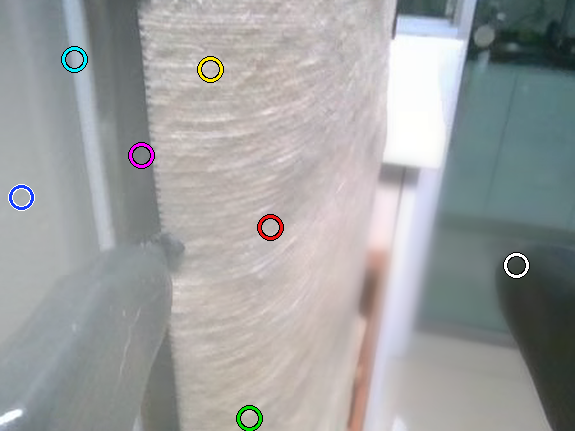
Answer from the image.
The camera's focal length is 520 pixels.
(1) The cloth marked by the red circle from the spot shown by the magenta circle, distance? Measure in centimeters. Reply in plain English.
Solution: Roughly 3.4 cm in a straight line.
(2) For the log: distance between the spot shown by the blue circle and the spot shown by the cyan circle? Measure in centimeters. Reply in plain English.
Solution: I get 3.5 cm.
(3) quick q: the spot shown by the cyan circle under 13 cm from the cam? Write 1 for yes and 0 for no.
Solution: 1
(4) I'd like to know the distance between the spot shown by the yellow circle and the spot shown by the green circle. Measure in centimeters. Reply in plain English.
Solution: 9.4 cm
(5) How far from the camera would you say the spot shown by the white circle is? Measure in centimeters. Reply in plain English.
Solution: It's 9.4 cm away.
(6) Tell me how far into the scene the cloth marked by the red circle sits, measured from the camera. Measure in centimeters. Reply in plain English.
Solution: Roughly 12.0 cm from the viewpoint.
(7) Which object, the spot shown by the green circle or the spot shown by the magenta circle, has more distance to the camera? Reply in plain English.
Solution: The spot shown by the green circle, I'd say.
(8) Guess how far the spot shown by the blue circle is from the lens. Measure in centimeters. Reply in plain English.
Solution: I'd estimate 11.2 cm.
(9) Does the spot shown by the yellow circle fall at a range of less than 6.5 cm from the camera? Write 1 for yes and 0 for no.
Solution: 0
